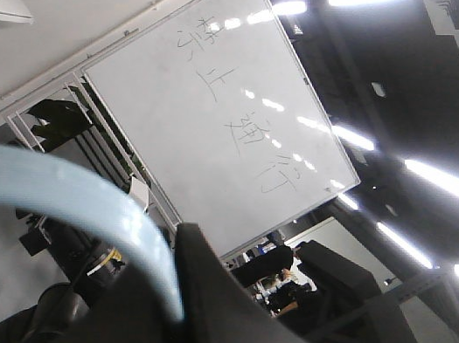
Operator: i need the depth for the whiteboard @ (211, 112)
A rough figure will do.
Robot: 2052 mm
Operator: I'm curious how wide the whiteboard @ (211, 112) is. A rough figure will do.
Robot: 870 mm
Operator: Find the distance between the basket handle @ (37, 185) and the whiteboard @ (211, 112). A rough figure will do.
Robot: 2001 mm
